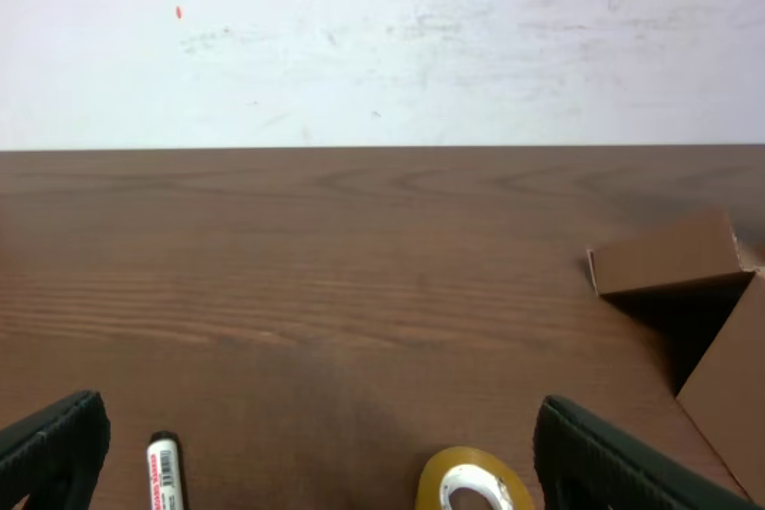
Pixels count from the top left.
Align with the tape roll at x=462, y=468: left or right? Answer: Right
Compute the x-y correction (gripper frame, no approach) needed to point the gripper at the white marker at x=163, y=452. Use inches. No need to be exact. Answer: 3 inches to the left, then 5 inches down
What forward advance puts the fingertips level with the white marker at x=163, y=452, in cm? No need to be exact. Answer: Roughly 11 centimeters
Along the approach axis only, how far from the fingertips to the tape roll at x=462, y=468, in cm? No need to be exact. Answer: Roughly 9 centimeters
